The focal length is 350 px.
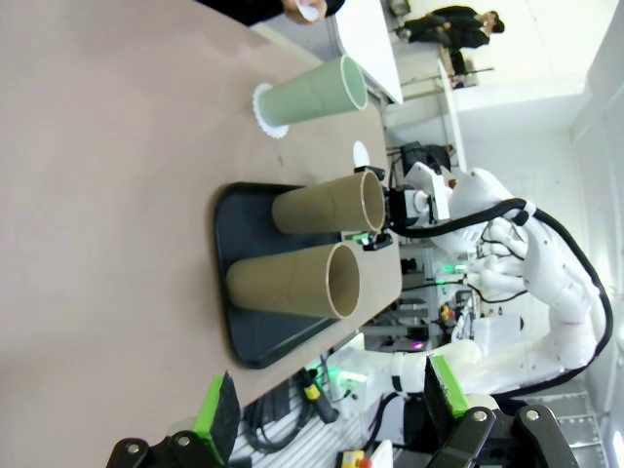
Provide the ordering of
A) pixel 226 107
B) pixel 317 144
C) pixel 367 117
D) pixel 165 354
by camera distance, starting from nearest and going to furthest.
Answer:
pixel 165 354 → pixel 226 107 → pixel 317 144 → pixel 367 117

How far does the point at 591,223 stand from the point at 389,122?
288.8 centimetres

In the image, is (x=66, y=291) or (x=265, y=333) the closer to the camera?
(x=66, y=291)

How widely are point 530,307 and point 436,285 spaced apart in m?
2.556

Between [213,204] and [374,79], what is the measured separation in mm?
872

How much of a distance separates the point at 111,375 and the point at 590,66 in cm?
450.9

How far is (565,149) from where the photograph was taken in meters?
3.705

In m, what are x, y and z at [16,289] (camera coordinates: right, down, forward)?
(-0.256, 0.043, 0.226)

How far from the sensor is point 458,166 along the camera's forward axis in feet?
9.964

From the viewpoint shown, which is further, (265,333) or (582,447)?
(582,447)

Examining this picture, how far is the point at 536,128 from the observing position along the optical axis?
3635mm

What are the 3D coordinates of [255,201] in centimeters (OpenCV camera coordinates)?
(-8.5, -5.6, 52.1)

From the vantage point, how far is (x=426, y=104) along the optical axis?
11.205 ft

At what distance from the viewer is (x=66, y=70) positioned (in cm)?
26.9

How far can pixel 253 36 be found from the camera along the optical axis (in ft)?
1.783

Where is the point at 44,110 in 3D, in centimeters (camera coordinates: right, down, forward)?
(-25.6, -12.2, 25.2)

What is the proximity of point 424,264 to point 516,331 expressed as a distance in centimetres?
79.0

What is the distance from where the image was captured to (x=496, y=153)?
4185mm

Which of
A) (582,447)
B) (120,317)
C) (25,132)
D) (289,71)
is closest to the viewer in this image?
(25,132)

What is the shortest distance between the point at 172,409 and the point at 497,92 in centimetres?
372.3

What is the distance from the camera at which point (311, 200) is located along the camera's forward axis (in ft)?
1.655

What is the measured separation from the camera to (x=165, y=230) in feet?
1.246

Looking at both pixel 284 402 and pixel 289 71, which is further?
pixel 284 402
